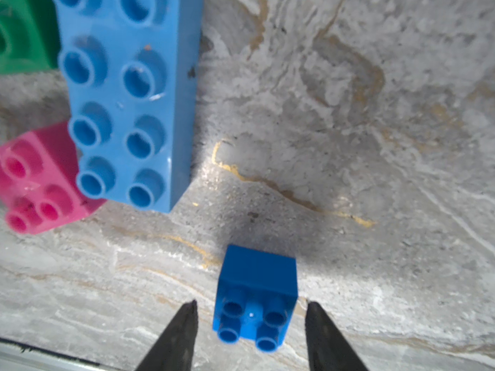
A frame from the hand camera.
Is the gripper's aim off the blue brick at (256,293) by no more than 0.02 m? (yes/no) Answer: Yes
